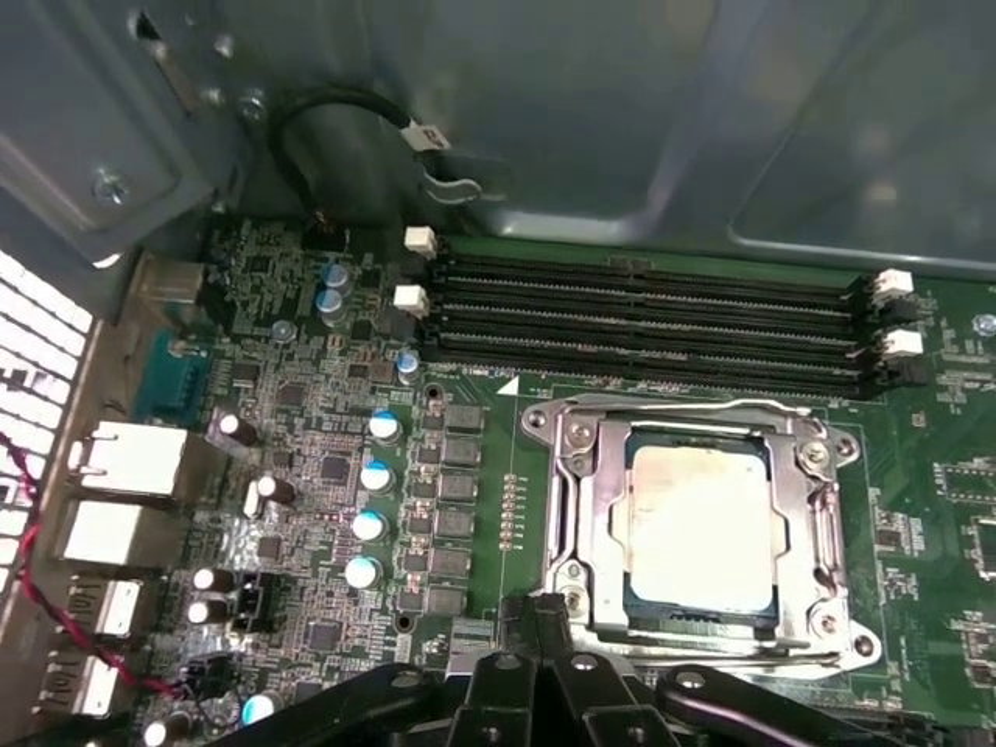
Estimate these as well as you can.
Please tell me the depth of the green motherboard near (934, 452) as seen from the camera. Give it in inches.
The green motherboard near (934, 452) sits about 7.5 in away.
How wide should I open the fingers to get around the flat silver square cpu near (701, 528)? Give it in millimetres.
About 45 mm across.
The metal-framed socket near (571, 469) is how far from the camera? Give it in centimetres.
Its depth is about 18.0 cm.
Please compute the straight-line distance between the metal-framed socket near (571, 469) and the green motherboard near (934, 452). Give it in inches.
My estimate is 4.5 in.
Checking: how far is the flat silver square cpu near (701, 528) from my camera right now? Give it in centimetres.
I'd estimate 17.2 cm.
